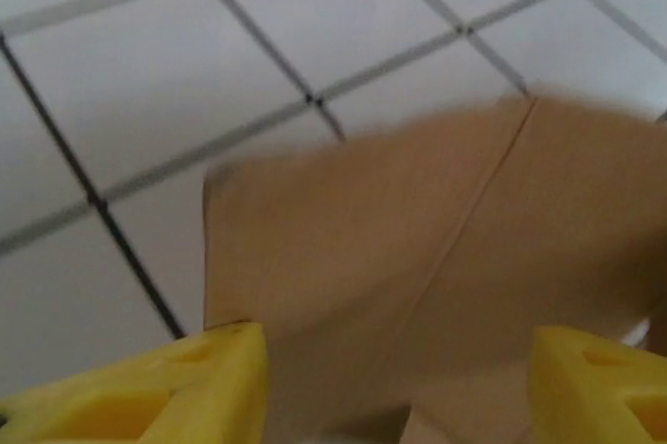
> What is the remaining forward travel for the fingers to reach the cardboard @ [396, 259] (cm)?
The axial distance from the jaws to the cardboard @ [396, 259] is 1.7 centimetres.
